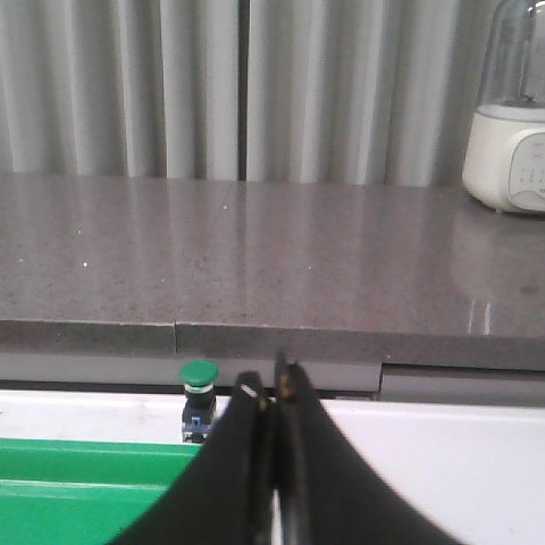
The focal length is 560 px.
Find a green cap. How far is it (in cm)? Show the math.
Pixel: (199, 374)
Edge pixels: (179, 373), (218, 373)
Size in the image = 218 - 179 = 39 px
True size ~ 3.7 cm
Depth = focal length * true size / size in the image = 560 * 3.7 / 39 = 53.1 cm
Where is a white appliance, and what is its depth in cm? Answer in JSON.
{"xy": [534, 159], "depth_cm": 89.8}
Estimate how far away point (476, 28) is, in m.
1.07
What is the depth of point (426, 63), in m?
1.09
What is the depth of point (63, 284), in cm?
66.8
